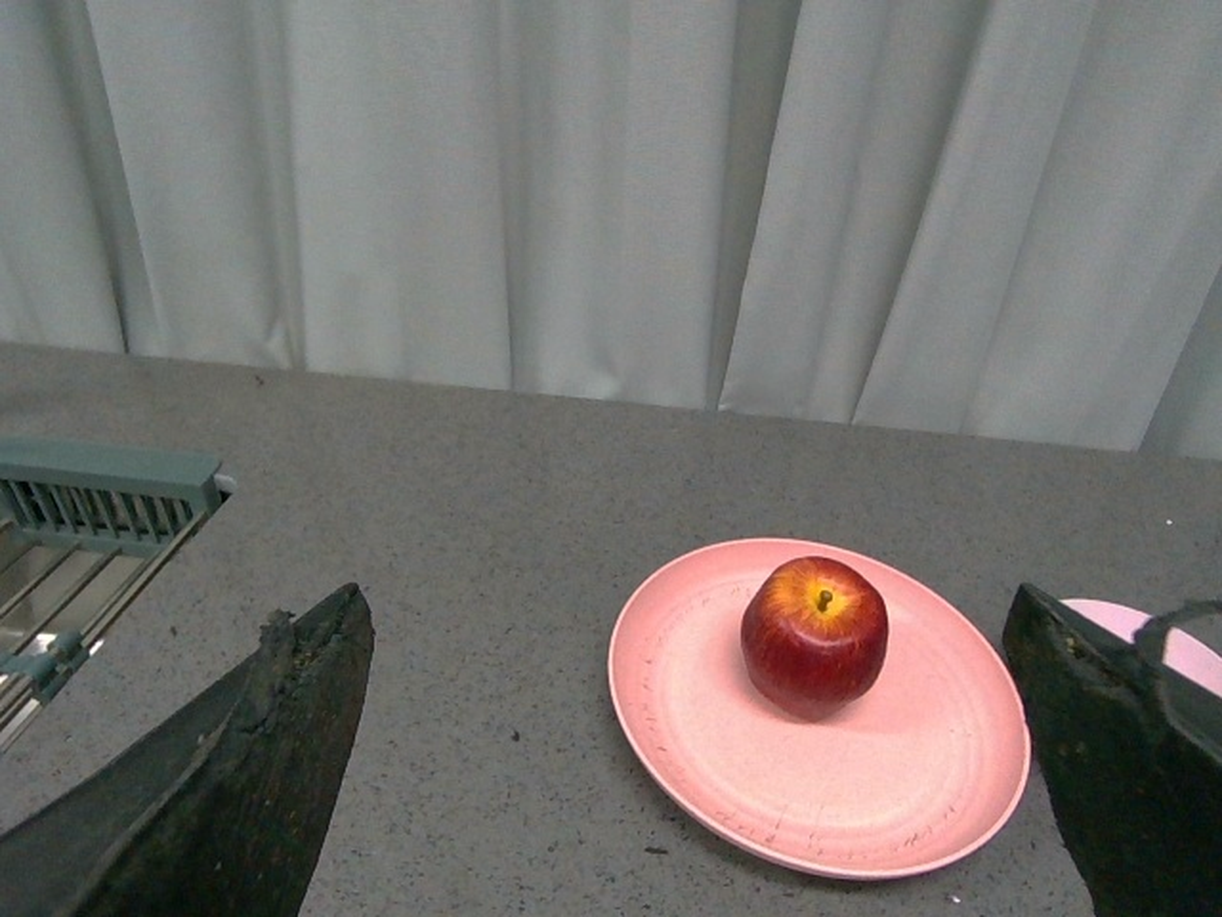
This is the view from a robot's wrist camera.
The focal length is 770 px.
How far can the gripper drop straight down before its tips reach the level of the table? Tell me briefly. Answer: The fingertips are 0.284 meters off the table.
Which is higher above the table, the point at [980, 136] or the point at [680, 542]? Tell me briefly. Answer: The one that's higher is the point at [980, 136].
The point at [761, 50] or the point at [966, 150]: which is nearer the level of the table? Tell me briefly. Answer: Of the point at [761, 50] and the point at [966, 150], the point at [966, 150] is lower.
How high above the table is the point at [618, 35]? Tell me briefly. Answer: Measured up from the table, the point at [618, 35] is at 0.312 meters.
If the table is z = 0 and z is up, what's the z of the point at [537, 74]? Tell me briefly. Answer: Measured up from the table, the point at [537, 74] is at 0.282 meters.
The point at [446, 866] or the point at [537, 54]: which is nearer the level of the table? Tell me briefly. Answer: Of the point at [446, 866] and the point at [537, 54], the point at [446, 866] is lower.
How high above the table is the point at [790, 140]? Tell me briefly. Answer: Relative to the table, the height of the point at [790, 140] is 0.250 meters.
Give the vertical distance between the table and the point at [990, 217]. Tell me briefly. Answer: Relative to the table, the height of the point at [990, 217] is 0.205 meters.
